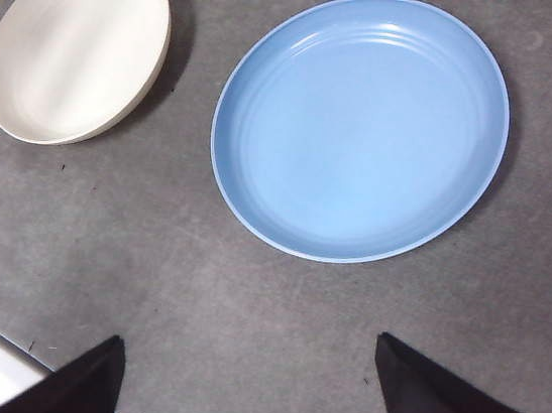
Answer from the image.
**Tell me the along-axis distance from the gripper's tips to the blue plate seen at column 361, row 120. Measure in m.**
About 0.239 m

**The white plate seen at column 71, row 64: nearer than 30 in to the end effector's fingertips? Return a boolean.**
True

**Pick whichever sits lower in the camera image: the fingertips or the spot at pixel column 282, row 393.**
The spot at pixel column 282, row 393

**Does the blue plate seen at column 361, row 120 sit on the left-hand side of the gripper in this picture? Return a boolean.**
False

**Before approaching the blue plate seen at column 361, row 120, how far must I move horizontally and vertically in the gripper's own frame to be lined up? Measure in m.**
Right by 0.081 m, then up by 0.033 m

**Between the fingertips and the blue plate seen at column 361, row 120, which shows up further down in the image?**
The fingertips

